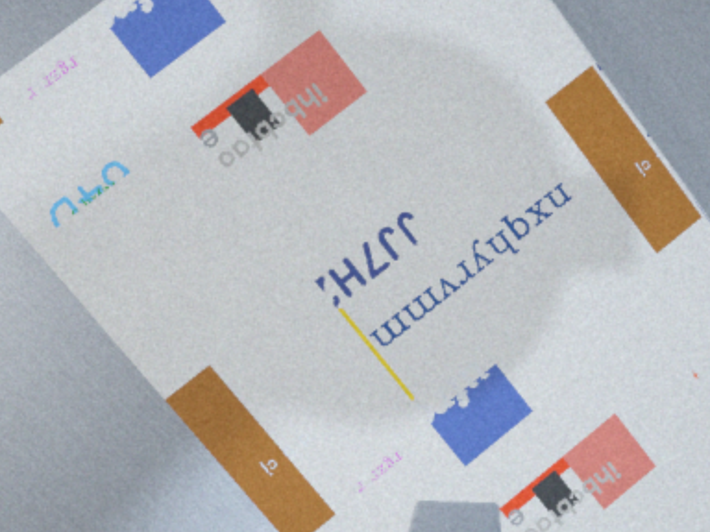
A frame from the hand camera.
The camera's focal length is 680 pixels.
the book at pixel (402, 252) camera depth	17 centimetres
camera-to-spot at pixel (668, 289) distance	17 centimetres
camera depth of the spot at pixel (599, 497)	17 centimetres
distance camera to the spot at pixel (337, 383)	17 centimetres
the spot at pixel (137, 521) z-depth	18 centimetres
